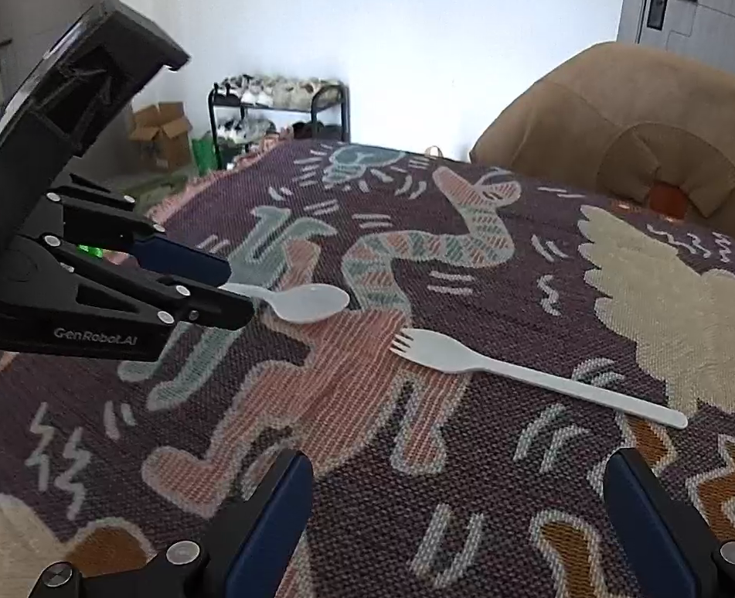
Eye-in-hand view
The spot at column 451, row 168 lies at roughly 50 centimeters from the camera.
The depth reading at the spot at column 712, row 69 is 48 centimeters.
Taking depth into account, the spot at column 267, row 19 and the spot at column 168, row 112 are 91 centimeters apart.
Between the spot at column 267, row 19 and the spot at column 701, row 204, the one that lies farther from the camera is the spot at column 267, row 19.
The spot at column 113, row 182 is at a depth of 244 centimeters.
